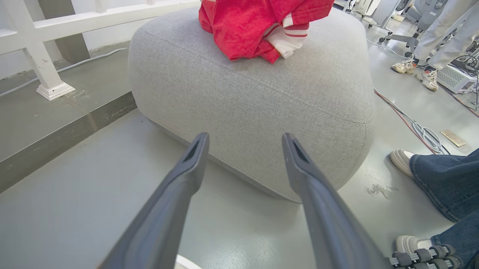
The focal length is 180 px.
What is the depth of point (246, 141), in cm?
35.8
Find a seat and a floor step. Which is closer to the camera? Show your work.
Seat: pixel (243, 97), depth ≈ 32.6 cm
Floor step: pixel (67, 131), depth ≈ 46.3 cm
Compare the depths: 32.6 < 46.3
Closer: seat
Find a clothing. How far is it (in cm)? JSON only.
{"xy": [246, 25], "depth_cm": 29.4}
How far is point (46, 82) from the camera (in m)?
0.48
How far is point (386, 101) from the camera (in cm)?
109.3
